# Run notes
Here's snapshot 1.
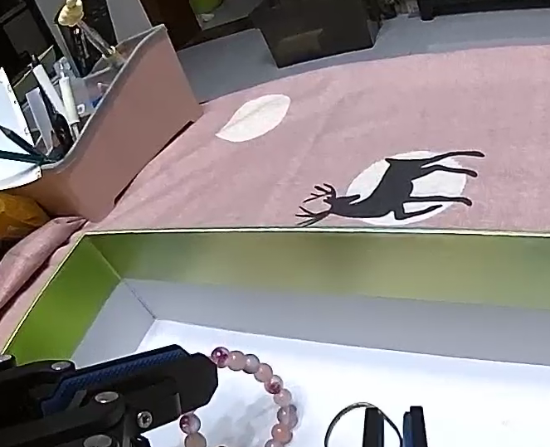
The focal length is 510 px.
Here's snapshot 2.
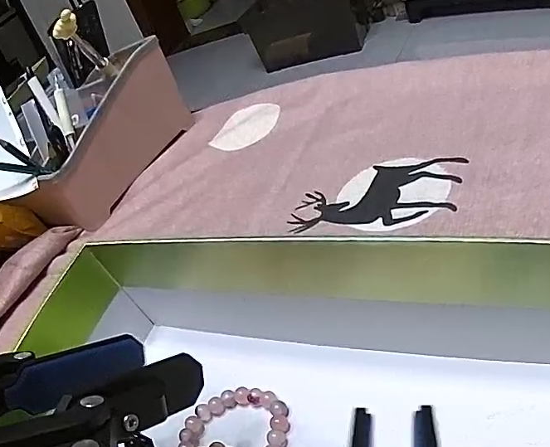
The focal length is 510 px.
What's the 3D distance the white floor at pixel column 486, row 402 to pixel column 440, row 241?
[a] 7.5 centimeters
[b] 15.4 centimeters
[a] 7.5 centimeters
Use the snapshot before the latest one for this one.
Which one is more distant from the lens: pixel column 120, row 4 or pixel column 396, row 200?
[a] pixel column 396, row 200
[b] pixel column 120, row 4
[b] pixel column 120, row 4
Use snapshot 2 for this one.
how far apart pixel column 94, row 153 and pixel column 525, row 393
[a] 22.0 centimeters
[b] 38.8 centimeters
[b] 38.8 centimeters
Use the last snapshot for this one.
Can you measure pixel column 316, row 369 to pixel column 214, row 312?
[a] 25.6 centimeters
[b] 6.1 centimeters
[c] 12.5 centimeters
[b] 6.1 centimeters
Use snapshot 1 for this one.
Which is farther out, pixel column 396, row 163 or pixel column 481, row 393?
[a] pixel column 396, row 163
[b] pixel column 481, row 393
[a] pixel column 396, row 163
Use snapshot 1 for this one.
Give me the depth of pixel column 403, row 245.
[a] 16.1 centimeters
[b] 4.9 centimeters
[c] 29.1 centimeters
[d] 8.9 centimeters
[a] 16.1 centimeters
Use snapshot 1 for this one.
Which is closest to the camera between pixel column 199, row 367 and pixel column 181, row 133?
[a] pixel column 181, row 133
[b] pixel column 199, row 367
[b] pixel column 199, row 367
